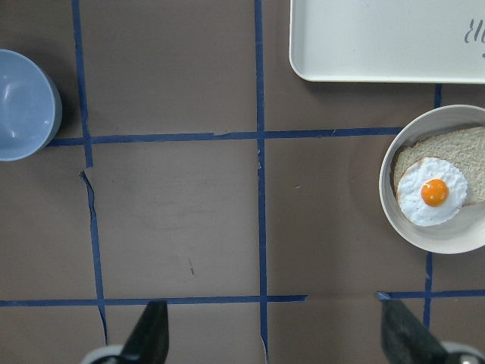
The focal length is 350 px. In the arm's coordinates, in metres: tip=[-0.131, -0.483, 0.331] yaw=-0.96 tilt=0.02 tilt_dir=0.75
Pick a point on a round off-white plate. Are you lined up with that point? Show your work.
Round off-white plate: at (395, 219)
Going straight down, the gripper lands at: (256, 201)
Gap right in the picture ≈ 0.187 m
Gap up in the picture ≈ -0.025 m
Picture right, in the arm's axes = (cos(yaw), sin(yaw)) = (cos(-0.96), sin(-0.96)) = (0.574, -0.819)
Picture up, in the arm's axes = (-sin(yaw), cos(yaw)) = (0.819, 0.574)
Move = gap right × picture right + gap up × picture up = 0.187 × (0.574, -0.819) + (-0.025) × (0.819, 0.574) = (0.087, -0.168) m
Goal = tip + move = (-0.131, -0.483) + (0.087, -0.168) = (-0.044, -0.651) m
Length of the move = √(0.087² + (-0.168)²) = 0.189 m
Lined up (within 0.02 m)? 0.189 ≥ 0.02, so no
